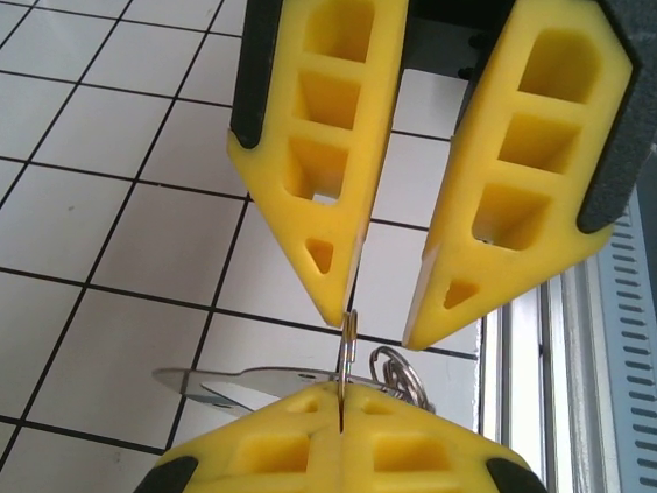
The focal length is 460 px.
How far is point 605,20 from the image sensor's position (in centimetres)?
7.0

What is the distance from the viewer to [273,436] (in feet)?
0.237

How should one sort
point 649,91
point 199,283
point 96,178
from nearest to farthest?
point 649,91
point 199,283
point 96,178

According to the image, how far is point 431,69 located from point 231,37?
41.7 cm

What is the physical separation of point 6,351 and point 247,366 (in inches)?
6.74

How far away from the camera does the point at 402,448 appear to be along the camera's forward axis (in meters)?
0.073

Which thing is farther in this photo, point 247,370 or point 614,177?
point 247,370

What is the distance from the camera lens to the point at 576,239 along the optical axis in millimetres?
76

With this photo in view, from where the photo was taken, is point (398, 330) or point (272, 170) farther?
point (398, 330)

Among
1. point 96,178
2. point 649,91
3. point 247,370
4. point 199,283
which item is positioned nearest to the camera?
point 649,91

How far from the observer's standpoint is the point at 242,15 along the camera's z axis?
50.3 centimetres

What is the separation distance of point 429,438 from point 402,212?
1.061 feet

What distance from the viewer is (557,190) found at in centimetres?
7.5

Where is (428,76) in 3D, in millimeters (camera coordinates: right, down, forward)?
(101, -173, 463)

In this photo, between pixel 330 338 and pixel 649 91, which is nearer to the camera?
pixel 649 91

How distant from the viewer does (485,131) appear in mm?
75

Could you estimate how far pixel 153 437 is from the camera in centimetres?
30.1

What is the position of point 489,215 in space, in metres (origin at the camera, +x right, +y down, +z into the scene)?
(0.031, -0.006, 0.088)

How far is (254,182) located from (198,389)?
0.268 meters

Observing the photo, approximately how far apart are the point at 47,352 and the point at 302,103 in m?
0.326

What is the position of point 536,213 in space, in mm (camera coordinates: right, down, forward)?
(37, -6, 81)

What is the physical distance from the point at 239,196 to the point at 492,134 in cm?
33.2

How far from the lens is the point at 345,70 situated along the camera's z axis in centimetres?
7.7
